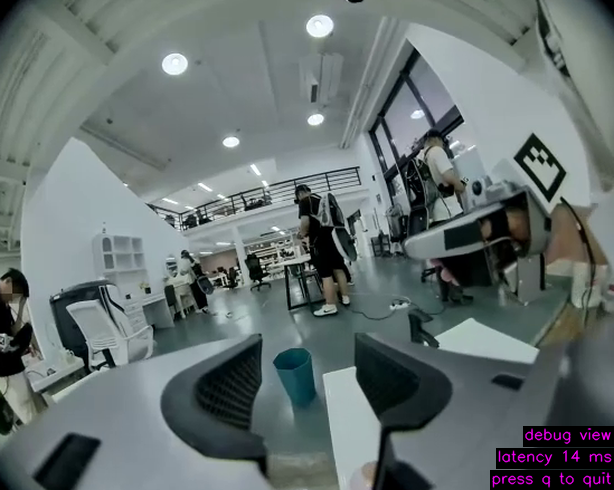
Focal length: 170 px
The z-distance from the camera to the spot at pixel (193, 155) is 584 cm.
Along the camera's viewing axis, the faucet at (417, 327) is 41 cm out.
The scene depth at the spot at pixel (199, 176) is 713 cm.
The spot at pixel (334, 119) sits 580 cm from the camera.
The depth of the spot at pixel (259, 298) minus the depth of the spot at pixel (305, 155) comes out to -295 cm.
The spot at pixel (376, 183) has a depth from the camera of 571 cm.
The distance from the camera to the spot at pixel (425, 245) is 15 cm.
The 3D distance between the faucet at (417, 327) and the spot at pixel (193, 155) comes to 837 cm.
